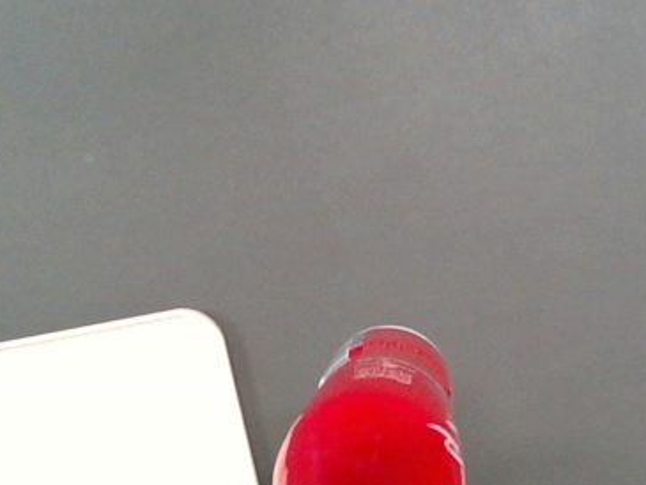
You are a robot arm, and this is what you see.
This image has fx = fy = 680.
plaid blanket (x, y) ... not visible
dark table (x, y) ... (526, 153)
